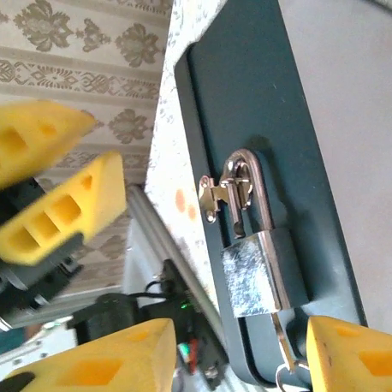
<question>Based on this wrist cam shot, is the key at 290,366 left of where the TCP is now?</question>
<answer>no</answer>
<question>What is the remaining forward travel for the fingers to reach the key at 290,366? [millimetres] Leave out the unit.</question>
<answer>12</answer>
